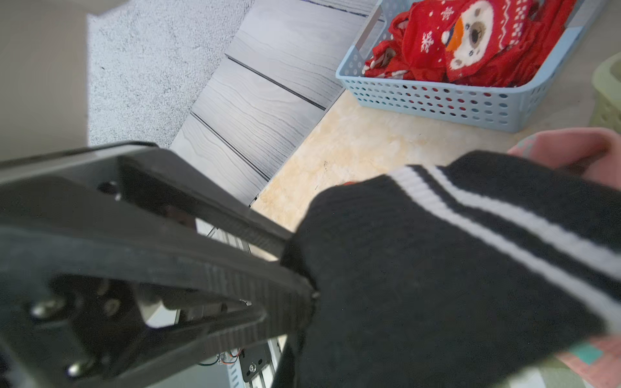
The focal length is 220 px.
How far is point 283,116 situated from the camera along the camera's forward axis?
21.61 inches

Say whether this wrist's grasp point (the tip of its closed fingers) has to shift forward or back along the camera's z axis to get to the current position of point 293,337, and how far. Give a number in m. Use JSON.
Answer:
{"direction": "back", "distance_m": 0.021}

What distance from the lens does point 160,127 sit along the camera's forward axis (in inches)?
17.73

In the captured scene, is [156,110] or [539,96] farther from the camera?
[156,110]

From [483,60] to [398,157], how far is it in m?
0.144

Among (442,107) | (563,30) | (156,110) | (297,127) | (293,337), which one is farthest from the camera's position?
(297,127)

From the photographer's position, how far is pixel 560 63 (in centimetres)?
19.3

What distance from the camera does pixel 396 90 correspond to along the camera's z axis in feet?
1.070

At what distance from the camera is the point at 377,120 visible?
1.338 ft

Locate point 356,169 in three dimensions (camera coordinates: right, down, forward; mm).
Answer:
(93, -63, 403)

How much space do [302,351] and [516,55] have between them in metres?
0.340

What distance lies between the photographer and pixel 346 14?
0.469 meters

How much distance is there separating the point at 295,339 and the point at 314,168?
1.377 ft

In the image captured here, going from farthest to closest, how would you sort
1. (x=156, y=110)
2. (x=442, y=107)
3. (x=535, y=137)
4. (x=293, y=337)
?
1. (x=156, y=110)
2. (x=442, y=107)
3. (x=535, y=137)
4. (x=293, y=337)

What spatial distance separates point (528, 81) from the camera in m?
0.245

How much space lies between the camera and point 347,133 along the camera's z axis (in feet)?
1.462

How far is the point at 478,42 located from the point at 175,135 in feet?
1.751

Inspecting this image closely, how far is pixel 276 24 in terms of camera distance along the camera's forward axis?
1.419 feet

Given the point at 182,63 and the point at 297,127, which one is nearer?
the point at 182,63

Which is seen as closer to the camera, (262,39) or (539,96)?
(539,96)

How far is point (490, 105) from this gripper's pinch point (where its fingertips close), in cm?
30.2

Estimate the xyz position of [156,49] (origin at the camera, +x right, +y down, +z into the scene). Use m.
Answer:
(-0.261, -0.255, 0.379)

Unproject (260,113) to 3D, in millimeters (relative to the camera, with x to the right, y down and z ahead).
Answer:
(-110, -208, 524)

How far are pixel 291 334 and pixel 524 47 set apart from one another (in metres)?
0.341

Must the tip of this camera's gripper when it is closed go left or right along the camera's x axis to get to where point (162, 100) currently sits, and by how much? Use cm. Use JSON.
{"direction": "left", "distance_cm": 28.1}

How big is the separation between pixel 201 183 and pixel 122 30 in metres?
0.454

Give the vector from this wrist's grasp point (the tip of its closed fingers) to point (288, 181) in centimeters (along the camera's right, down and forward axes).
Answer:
(-4.4, -10.6, 42.3)
